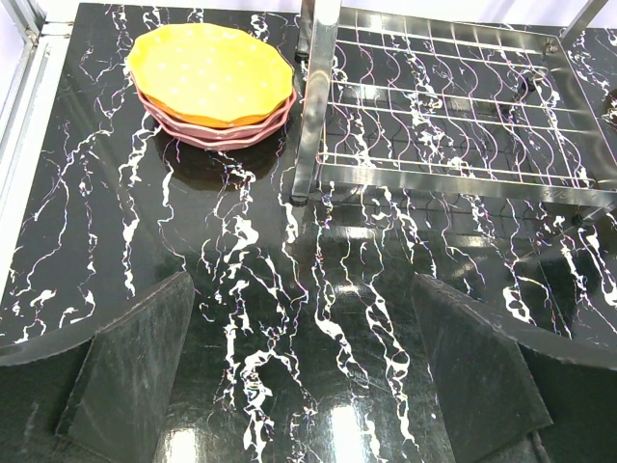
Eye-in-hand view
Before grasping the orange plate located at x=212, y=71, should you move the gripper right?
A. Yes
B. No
B.
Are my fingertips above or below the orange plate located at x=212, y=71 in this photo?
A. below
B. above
A.
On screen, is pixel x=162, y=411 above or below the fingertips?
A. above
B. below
B.
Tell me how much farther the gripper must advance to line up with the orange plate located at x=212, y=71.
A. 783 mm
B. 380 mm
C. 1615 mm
B.
